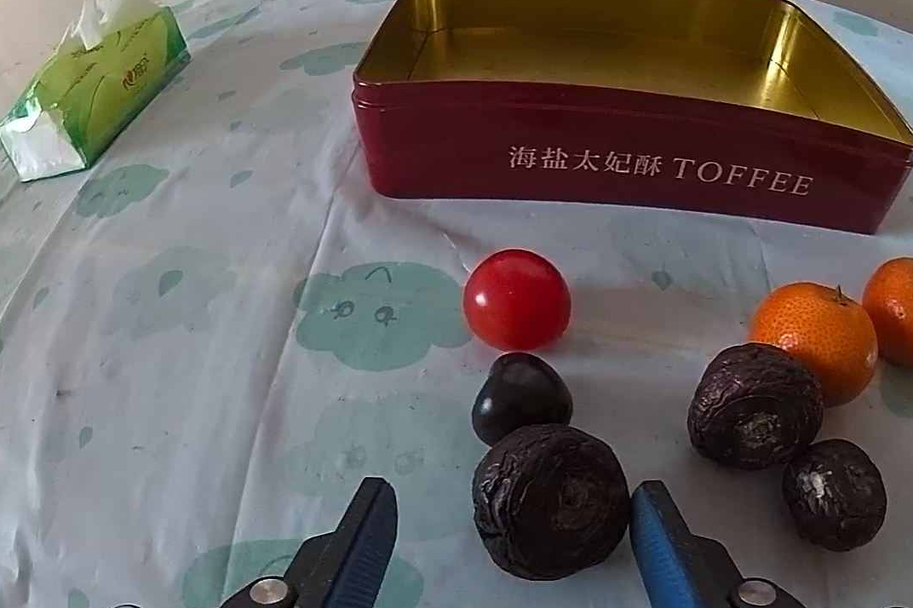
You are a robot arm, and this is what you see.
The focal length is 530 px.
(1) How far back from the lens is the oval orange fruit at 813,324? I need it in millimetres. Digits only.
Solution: 129
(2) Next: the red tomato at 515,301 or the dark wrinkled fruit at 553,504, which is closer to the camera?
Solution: dark wrinkled fruit
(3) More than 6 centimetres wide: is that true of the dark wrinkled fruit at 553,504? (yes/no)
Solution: no
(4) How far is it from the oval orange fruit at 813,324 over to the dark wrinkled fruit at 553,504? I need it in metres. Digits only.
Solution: 0.088
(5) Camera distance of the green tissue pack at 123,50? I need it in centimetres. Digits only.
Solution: 23.6
